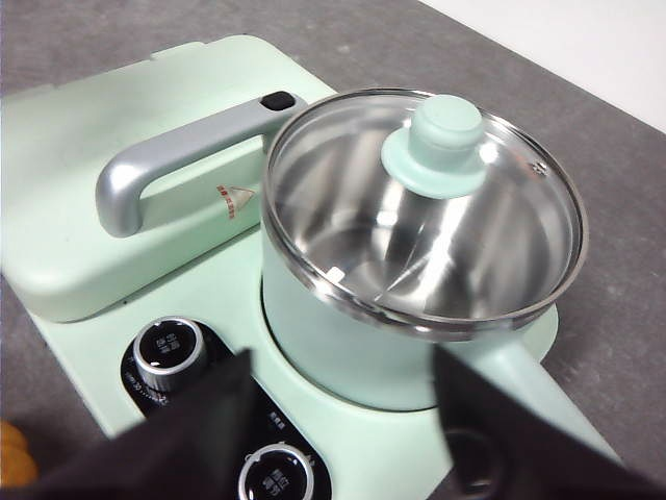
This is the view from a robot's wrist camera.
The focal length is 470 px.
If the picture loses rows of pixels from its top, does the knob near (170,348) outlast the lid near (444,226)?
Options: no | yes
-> yes
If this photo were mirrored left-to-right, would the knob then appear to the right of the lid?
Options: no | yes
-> yes
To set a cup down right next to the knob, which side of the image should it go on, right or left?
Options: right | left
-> left
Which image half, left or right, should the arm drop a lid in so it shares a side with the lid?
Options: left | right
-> right
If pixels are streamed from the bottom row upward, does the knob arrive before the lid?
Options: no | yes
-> yes
